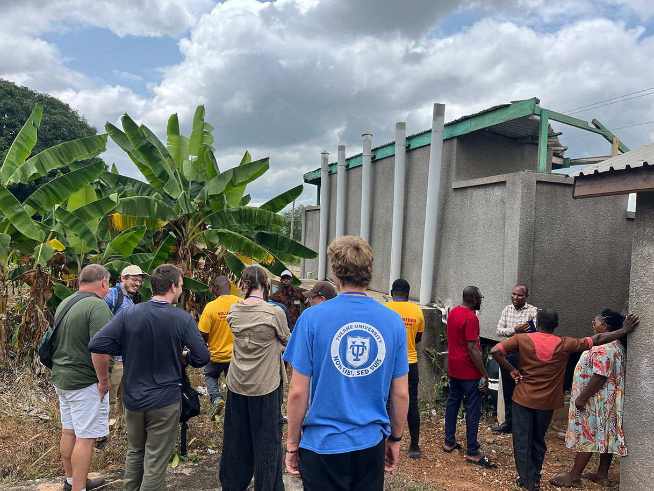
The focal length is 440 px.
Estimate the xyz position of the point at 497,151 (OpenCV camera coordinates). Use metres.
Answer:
(2.87, -1.57, 7.39)

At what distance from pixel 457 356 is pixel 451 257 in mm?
2542

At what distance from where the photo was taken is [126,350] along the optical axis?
3.14m

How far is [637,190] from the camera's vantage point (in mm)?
3650

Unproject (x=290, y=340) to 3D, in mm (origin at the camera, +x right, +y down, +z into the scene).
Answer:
(-179, 471, 2191)

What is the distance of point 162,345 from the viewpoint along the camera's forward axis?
124 inches

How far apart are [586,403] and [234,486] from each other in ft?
10.7

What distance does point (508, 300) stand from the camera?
5762 mm

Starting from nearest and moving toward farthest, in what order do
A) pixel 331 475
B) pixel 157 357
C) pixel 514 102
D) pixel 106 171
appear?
pixel 331 475 < pixel 157 357 < pixel 514 102 < pixel 106 171

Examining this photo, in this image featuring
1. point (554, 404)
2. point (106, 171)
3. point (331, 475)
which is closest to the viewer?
point (331, 475)

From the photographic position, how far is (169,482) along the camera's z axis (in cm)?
405

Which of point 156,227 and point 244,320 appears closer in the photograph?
point 244,320

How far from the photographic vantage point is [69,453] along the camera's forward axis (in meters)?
3.66

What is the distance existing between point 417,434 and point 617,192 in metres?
3.15

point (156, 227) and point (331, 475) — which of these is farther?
point (156, 227)

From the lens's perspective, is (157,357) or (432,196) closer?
(157,357)

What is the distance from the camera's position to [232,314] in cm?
352

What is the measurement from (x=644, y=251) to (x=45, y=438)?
20.8 ft

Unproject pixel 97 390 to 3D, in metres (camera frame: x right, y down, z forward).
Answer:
(-1.88, 1.19, 3.60)

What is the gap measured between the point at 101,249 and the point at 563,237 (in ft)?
23.7

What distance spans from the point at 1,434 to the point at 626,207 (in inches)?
335

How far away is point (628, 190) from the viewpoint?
3740mm

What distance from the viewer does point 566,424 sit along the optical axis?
19.1 feet
